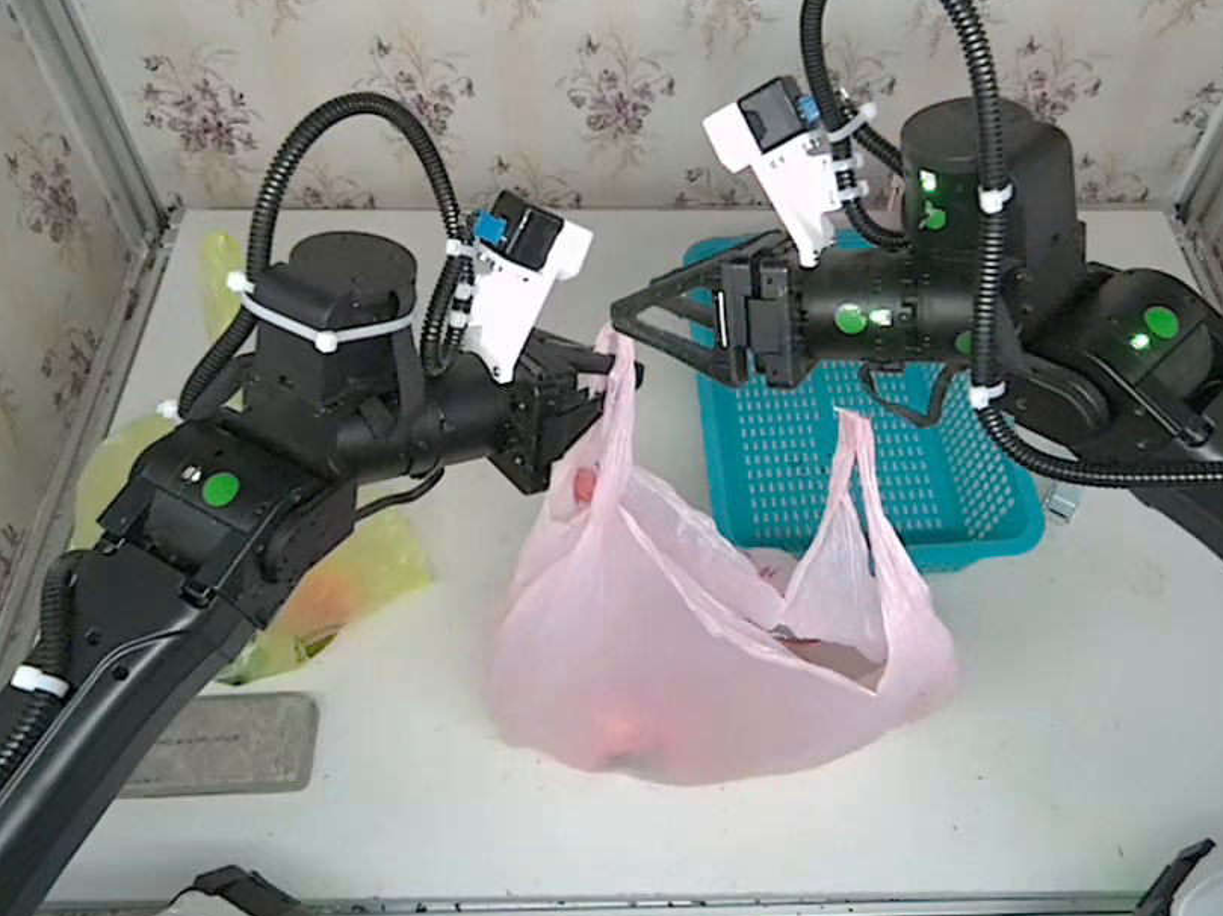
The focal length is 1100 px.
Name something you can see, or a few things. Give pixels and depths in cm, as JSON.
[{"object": "grey eraser block", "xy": [209, 744], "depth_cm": 82.0}]
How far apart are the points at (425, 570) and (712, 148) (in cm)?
52.1
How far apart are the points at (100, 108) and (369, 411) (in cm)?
76.0
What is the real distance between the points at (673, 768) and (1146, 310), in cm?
51.9
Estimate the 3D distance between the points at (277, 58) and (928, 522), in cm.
77.0
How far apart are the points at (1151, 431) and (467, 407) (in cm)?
31.2
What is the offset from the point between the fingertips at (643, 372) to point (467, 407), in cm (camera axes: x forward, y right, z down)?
-9.1, -8.8, 1.3
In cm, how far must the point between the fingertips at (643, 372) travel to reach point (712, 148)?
15.5
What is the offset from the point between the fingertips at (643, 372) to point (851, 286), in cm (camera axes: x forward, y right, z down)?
-11.3, 10.1, -4.7
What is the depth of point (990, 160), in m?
0.44
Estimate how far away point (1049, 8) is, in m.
1.09
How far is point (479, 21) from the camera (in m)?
1.09
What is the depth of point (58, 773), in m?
0.41
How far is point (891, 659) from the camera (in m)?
0.59
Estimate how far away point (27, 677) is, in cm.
41.0
